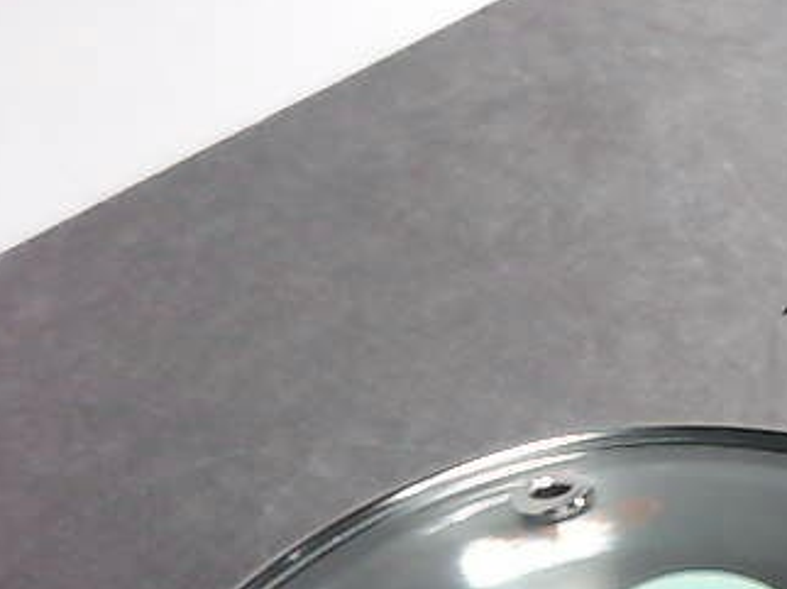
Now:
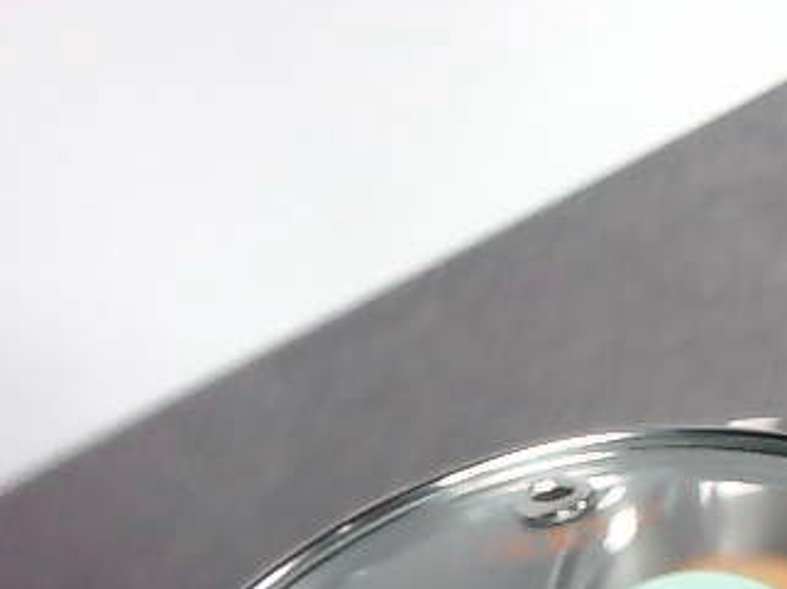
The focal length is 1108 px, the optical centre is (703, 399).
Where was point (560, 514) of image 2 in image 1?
moved
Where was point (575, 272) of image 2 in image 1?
[282, 225]
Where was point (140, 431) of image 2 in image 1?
out of view
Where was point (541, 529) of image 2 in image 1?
moved
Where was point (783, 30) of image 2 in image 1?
out of view
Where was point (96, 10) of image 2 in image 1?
out of view
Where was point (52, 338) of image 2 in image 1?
out of view
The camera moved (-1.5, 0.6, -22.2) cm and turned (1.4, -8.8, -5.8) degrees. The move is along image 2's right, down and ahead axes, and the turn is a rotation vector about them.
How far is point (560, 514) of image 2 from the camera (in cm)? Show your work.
Match in image 1: it moved, so can't triangulate
Depth by eye ≈ 18.6 cm
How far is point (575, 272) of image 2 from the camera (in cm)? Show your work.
Match in image 1: (282, 225)
Lens distortion: small
Without the rotation = (282, 225) rotated by (-1.4, 8.8, 5.8) degrees = (485, 228)
Parallax in x = 485 − 575 = -90 px
Pixels from centre = 485 − 703 = -218 px
Depth = (focal length × move right − pixels from centre × move ahead) / parallax = (1108 × (-1.5) − (-218) × (-22.2)) / (-90) = (-1662 − 4839.6) / (-90) = -6501.6 / (-90) = 72.2 cm
